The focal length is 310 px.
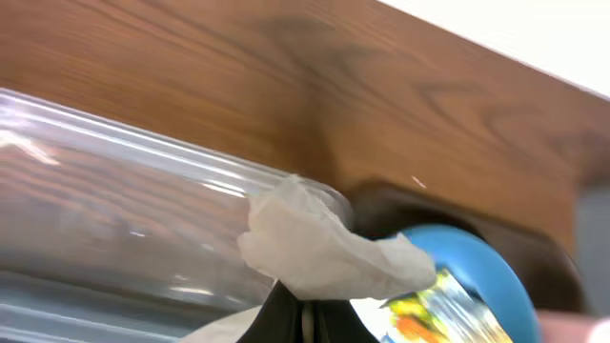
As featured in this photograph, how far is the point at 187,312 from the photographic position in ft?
0.903

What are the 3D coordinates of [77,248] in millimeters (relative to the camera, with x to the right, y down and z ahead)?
(-201, 67, 267)

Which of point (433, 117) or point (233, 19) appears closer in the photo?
point (233, 19)

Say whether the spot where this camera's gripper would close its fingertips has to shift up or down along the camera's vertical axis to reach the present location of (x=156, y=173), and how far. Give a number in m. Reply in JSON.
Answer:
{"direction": "up", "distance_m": 0.032}

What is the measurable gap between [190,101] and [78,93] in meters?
0.103

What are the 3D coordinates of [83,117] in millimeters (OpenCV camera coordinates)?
(-213, -52, 292)

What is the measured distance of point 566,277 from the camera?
0.368m

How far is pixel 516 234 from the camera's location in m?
0.366

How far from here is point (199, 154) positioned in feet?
1.010

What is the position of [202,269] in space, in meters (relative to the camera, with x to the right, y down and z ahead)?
(-0.097, 0.090, 0.286)

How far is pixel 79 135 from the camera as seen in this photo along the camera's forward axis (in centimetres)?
28.7

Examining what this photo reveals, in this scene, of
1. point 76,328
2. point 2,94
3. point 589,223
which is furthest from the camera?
point 589,223

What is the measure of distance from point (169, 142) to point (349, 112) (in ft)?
0.636

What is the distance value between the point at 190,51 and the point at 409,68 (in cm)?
25.8

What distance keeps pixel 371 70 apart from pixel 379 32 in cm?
5.6

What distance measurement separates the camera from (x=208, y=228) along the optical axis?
0.965ft

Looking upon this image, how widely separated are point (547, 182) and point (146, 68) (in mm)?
496

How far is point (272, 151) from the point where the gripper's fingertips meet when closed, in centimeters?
23.9

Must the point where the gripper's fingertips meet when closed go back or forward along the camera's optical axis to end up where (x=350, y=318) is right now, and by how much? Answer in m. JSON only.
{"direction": "back", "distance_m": 0.033}

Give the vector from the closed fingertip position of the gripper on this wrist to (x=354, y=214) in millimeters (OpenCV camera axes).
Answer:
(51, 12, 234)

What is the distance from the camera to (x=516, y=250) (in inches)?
14.23

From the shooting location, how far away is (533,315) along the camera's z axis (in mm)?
292

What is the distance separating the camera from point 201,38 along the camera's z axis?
333 mm

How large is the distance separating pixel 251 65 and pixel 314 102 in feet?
0.262

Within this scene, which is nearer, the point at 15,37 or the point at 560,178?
the point at 15,37

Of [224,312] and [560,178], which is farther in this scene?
[560,178]

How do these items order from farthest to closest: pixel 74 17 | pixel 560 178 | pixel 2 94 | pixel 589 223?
pixel 560 178 > pixel 589 223 > pixel 74 17 > pixel 2 94
